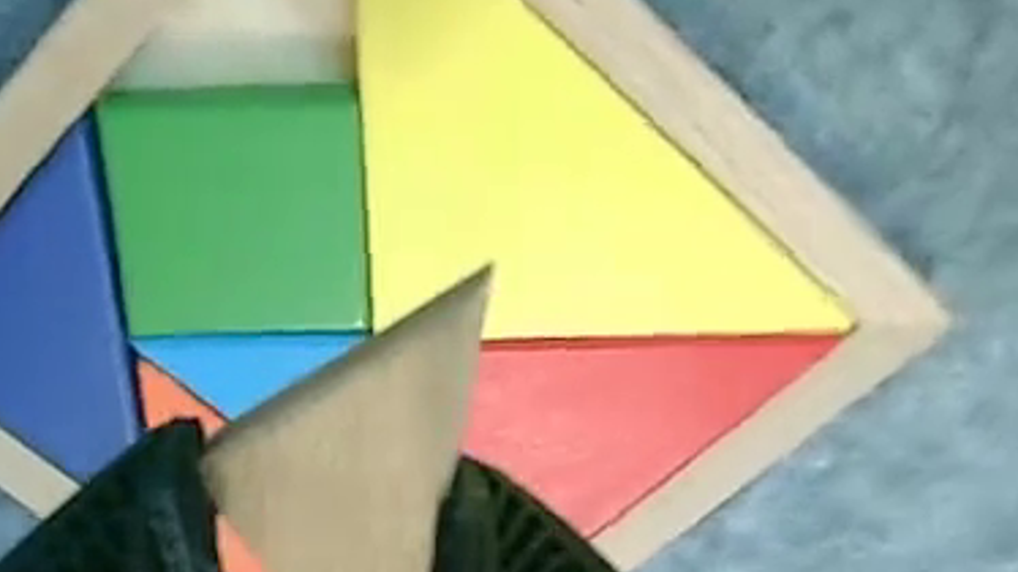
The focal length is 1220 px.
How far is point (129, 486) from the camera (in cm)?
11.5
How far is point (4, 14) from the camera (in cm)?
16.9
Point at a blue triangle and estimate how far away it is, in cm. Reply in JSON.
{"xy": [17, 333], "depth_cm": 18.0}
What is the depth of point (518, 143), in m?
0.164
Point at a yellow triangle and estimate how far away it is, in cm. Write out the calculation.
Location: (507, 159)
Endpoints: (377, 322), (604, 83)
Apparent size = √((604 - 377)² + (322 - 83)²) = 330 px
Real size ≈ 4.6 cm
Distance from the camera = focal length · real size / apparent size = 1220 · 4.6 / 330 = 17.0 cm
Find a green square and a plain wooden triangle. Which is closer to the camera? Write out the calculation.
Green square: pixel (230, 178), depth ≈ 16.8 cm
Plain wooden triangle: pixel (333, 478), depth ≈ 11.8 cm
Depths: 11.8 < 16.8
Answer: plain wooden triangle
